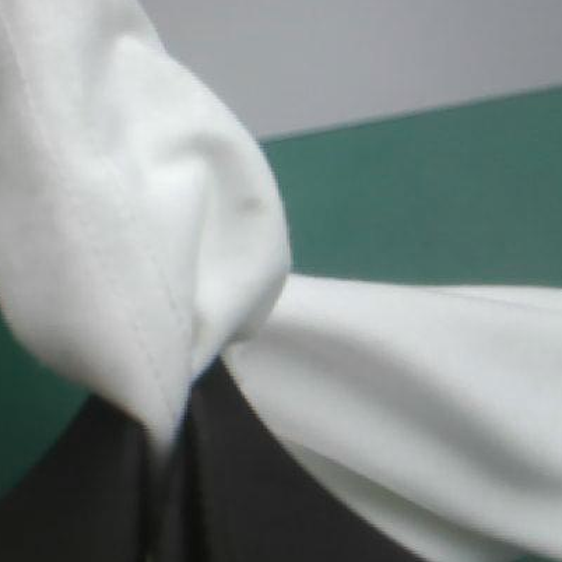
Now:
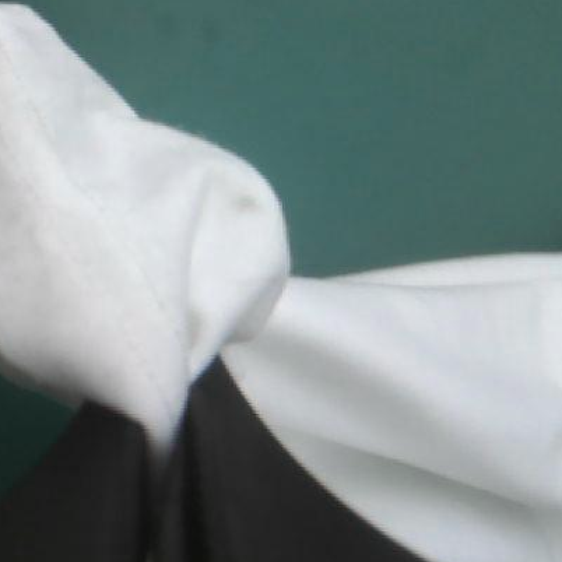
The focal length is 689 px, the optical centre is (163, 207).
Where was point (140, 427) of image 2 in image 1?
on the gripper
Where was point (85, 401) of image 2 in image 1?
on the gripper
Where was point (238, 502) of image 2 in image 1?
on the gripper
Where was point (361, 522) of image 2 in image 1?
on the gripper
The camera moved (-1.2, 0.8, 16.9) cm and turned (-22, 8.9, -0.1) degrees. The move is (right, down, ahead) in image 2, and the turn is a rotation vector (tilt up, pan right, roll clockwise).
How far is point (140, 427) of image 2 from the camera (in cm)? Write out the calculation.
Match in image 1: it moves with the camera, so can't triangulate
Depth ≈ 8.8 cm
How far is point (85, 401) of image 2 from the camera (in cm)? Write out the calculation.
Match in image 1: it moves with the camera, so can't triangulate
Depth ≈ 9.3 cm
